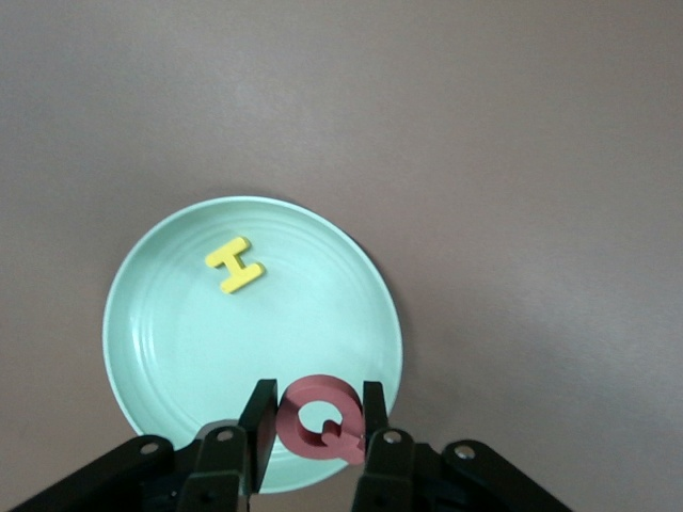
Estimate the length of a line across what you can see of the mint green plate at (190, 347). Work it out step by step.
Physical size ~ 19.3 cm
Opposite edges: (104, 340), (386, 287)
Size in pixels = sqrt((386 - 104)**2 + (340 - 287)**2) = 287 px
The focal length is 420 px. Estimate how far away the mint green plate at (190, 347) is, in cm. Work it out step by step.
Distance from the camera = focal length * physical size / size in pixels = 420 * 19.3 / 287 = 28.2 cm
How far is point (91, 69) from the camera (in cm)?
28.5
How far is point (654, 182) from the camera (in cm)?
26.4
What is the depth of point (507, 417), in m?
0.287
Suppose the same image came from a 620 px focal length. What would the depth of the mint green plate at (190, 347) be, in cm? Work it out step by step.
Distance from the camera = focal length * physical size / size in pixels = 620 * 19.3 / 287 = 41.7 cm
